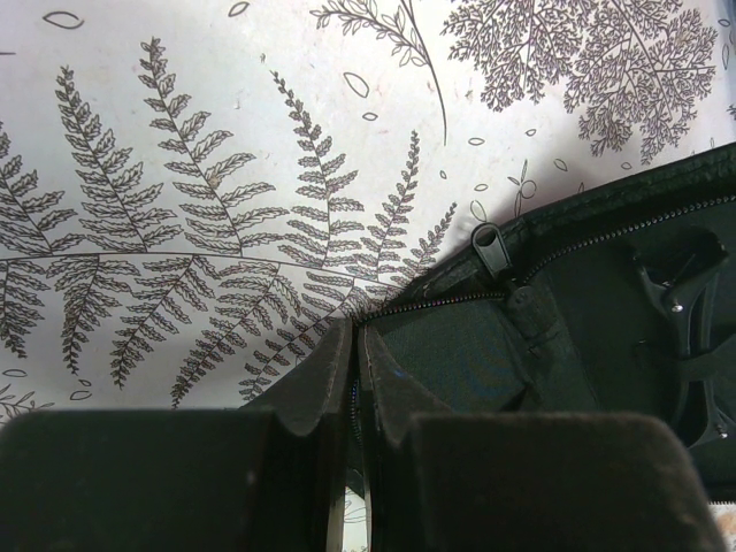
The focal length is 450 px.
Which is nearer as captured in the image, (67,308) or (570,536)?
(570,536)

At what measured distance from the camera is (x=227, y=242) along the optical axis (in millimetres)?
125

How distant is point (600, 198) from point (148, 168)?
0.136 metres

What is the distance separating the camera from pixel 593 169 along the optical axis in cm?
16.4

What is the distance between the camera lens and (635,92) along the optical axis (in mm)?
157

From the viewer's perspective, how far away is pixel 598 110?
6.07 inches

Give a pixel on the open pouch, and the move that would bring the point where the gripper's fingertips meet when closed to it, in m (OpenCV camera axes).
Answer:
(598,322), offset (0.092, -0.002, 0.021)

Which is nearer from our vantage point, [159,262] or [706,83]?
[159,262]

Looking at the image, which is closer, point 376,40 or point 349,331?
point 376,40

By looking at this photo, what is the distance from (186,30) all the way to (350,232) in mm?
67

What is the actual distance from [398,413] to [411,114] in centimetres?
8.9

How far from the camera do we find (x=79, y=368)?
0.406 ft

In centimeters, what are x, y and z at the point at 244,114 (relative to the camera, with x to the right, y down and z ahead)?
(-2.9, -4.2, 11.3)

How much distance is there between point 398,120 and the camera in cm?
12.9

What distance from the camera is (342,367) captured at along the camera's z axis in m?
0.109

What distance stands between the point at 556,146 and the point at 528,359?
3.18 inches

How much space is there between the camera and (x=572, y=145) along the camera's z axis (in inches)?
6.14

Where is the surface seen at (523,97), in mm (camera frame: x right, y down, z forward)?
(52, -58, 141)
